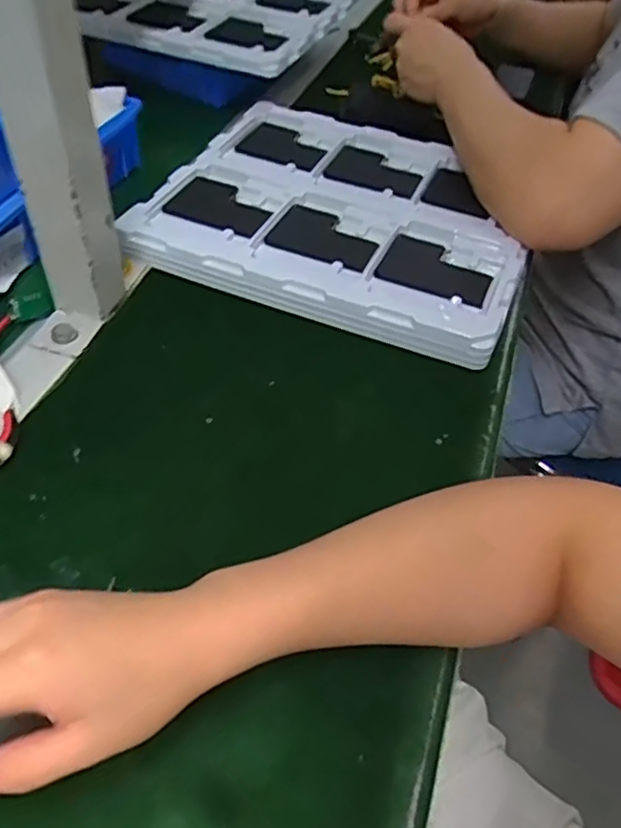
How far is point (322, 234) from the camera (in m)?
0.587
